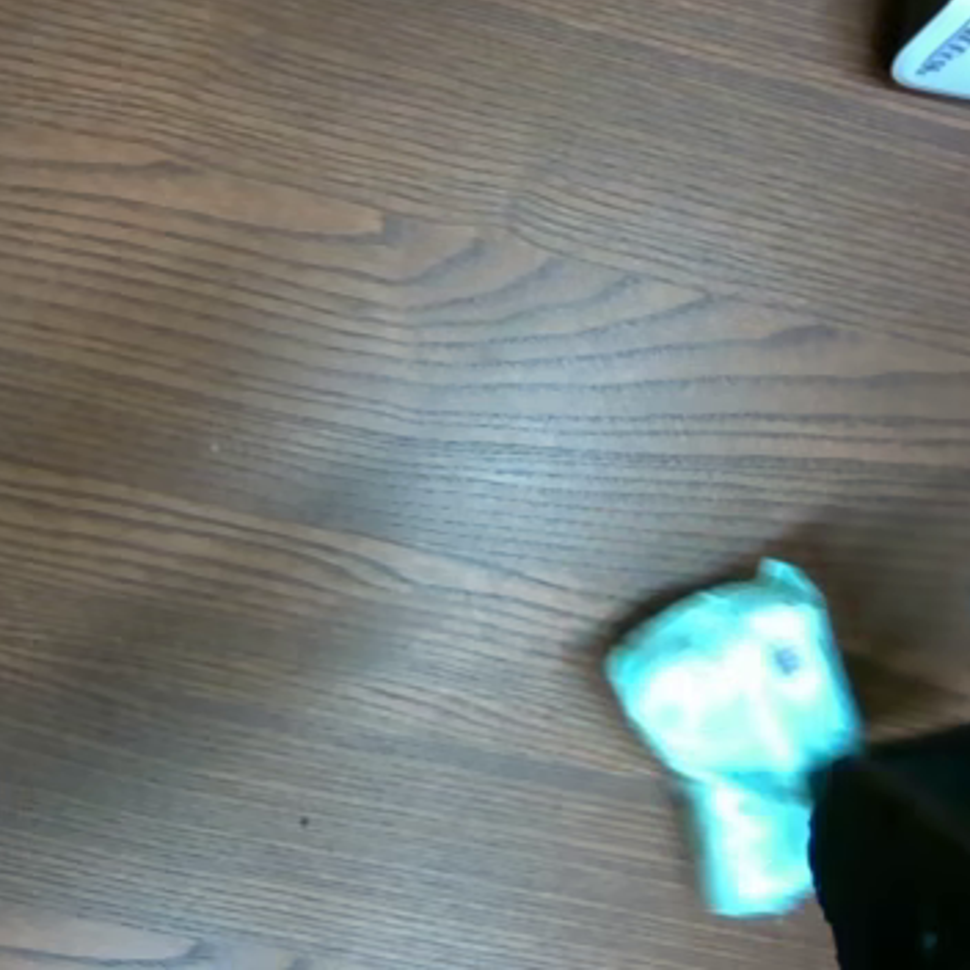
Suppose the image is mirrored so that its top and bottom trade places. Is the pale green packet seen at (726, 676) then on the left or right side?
right
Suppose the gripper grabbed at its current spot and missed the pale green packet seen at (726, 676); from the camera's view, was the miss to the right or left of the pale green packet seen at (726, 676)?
left
